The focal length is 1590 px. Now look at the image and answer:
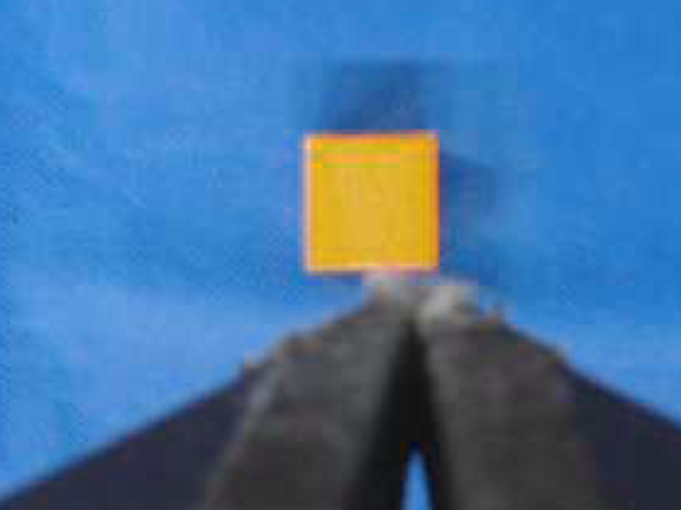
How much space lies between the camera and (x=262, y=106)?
32.1 cm

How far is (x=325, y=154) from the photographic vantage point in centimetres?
29.9

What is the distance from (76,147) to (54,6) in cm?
2.9

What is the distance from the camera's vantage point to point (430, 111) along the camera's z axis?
0.32m

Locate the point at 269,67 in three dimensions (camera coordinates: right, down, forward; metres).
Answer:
(-0.014, -0.038, 0.321)

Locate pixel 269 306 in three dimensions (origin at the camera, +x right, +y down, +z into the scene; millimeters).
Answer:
(-14, 10, 322)

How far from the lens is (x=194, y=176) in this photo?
32.2cm

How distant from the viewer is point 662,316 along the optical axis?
1.051 ft

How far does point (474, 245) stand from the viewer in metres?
0.32

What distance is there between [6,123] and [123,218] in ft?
0.10

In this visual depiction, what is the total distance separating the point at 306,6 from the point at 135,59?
3.6 cm

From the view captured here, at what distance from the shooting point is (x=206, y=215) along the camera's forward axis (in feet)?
1.06

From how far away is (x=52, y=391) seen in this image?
0.32 meters

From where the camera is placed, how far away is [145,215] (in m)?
0.32

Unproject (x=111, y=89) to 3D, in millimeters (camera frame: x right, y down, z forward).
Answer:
(-46, -33, 322)

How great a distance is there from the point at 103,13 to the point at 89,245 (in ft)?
0.15

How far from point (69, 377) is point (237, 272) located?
0.04 m
